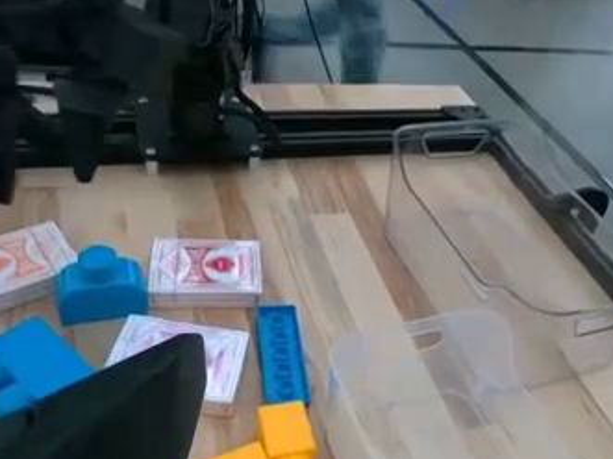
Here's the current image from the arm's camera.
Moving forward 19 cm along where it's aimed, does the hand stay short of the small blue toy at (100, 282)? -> Yes
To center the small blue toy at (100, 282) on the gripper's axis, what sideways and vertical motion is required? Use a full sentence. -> To line the gripper up with the small blue toy at (100, 282) in its own frame, it should move 8.4 in left and 4.8 in down.
